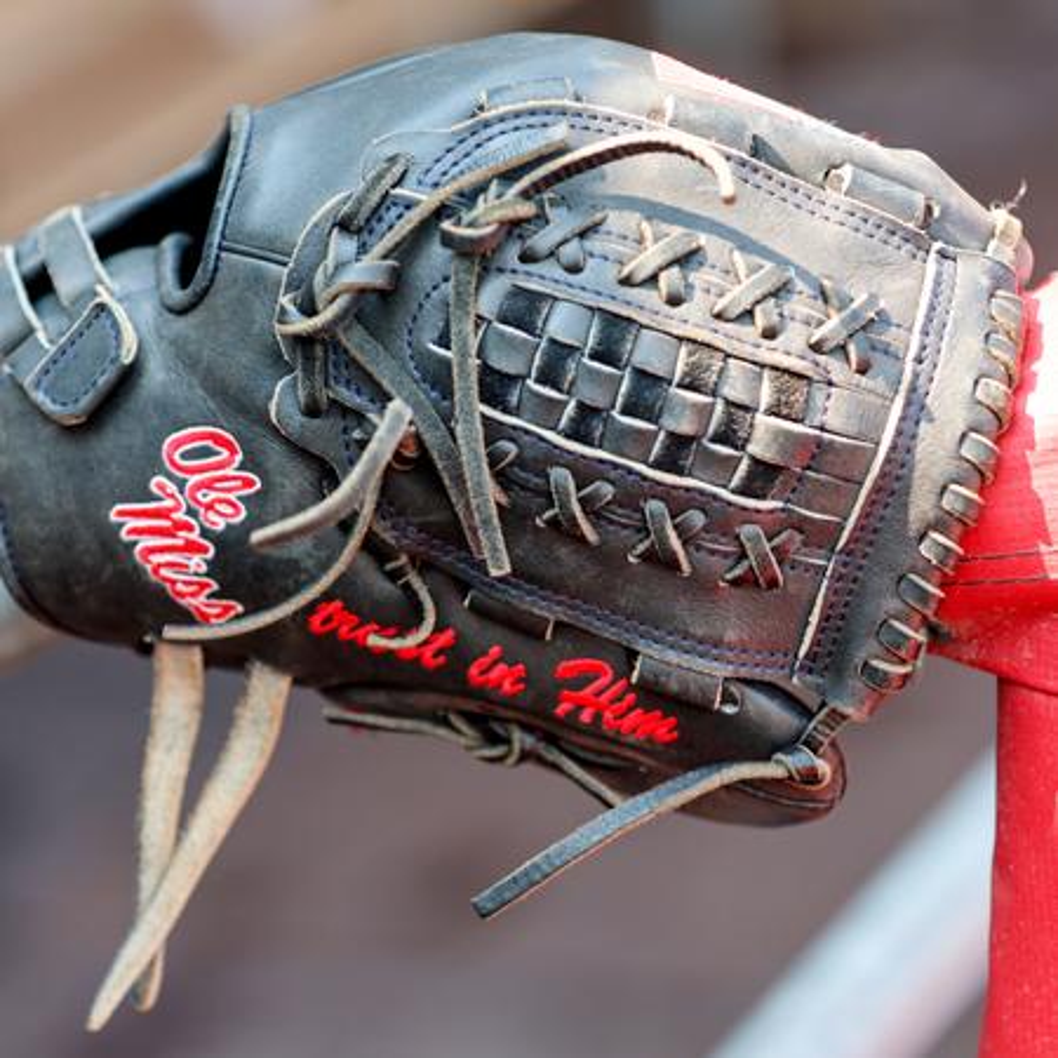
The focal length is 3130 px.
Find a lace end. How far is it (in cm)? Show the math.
Pixel: (619, 828)
Endpoints: (471, 904), (784, 758)
Size in pixels = √((784 − 471)² + (904 − 758)²) = 345 px
Physical size ≈ 9.5 cm
Distance from the camera = focal length × physical size ÷ size in pixels = 3130 × 9.5 ÷ 345 = 86.2 cm
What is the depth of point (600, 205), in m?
0.842
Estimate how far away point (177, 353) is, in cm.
86.7
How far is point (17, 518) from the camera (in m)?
0.887
